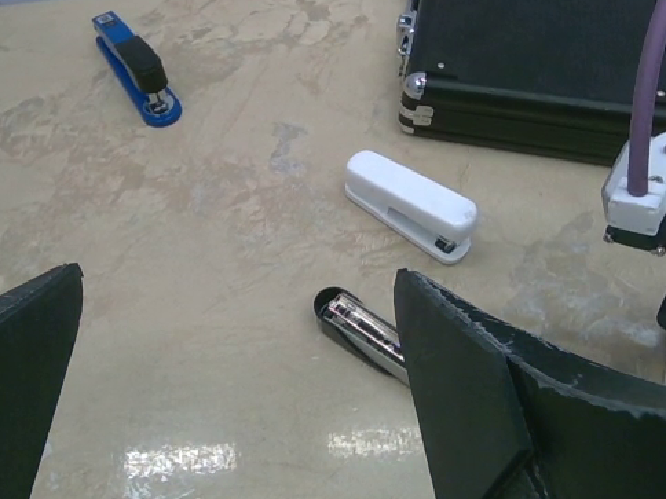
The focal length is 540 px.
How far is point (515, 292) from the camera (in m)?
0.378
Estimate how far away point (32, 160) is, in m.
0.485
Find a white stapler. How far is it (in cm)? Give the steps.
Location: (434, 216)
Opposite edges: (346, 173), (469, 238)
Apparent span = √((469 - 346)² + (238 - 173)²) = 139 px
Real span ≈ 10.1 cm
Depth = focal length × real span / apparent span = 540 × 10.1 / 139 = 39.2 cm
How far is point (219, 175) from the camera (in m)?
0.458
